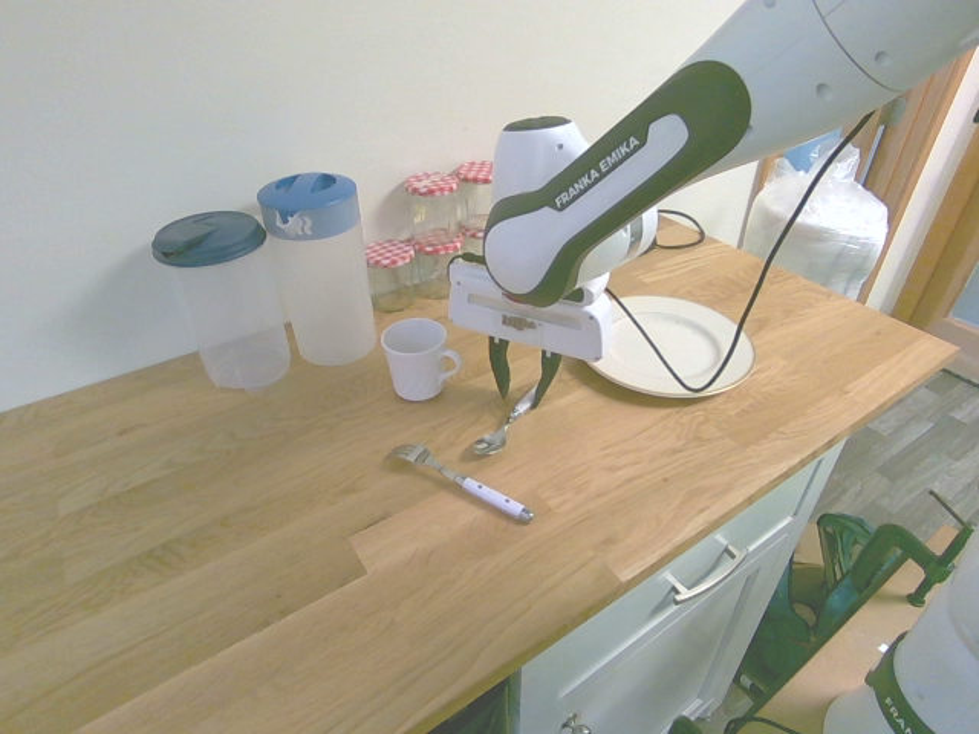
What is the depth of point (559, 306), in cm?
65.4
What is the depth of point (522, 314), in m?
0.697
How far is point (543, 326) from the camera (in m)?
0.690
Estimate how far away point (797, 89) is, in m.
0.359
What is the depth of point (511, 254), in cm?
49.8
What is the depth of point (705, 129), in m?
0.375
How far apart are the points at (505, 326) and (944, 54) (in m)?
0.464
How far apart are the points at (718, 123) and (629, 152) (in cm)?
6.0
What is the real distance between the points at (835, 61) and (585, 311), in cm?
33.6
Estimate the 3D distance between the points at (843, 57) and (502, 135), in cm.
30.9
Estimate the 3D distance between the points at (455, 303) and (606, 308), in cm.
18.3
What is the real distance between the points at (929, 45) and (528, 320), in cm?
43.3
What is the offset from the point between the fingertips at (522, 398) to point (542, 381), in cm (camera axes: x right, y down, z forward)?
2.2, -2.3, -4.5
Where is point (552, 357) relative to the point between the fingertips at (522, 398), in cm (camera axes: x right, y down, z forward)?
3.2, -5.3, -7.3
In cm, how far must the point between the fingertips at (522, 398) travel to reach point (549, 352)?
9.9
